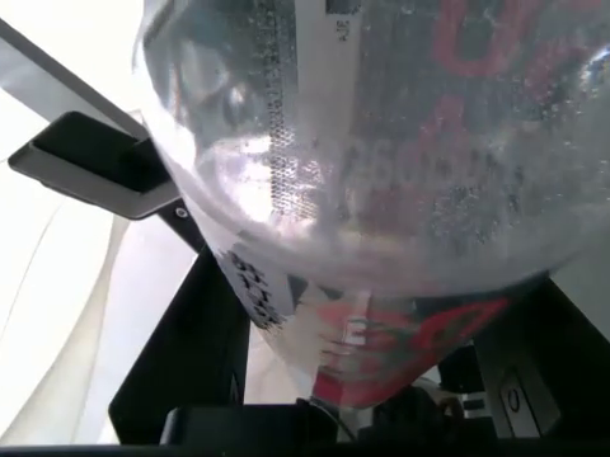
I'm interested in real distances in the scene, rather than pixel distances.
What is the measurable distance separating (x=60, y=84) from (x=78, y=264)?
612 mm

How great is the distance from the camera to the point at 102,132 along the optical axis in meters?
0.27

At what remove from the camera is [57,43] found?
1307 millimetres

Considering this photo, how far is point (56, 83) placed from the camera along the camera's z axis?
128.8cm

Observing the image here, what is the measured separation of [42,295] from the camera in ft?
4.62

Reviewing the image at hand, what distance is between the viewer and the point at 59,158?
253 millimetres

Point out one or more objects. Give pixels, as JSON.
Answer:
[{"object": "clear bottle", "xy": [420, 151]}]

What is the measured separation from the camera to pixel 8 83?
1.31 m

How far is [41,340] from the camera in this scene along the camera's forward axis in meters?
1.39

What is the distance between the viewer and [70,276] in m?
1.48

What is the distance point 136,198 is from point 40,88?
53.03 inches

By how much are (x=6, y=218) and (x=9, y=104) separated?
37.4cm

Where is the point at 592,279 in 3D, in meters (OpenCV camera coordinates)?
(0.998, 0.179, 1.396)

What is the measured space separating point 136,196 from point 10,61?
1.37 m

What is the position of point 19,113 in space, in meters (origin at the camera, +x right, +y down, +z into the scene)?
(-0.945, -0.382, 1.379)
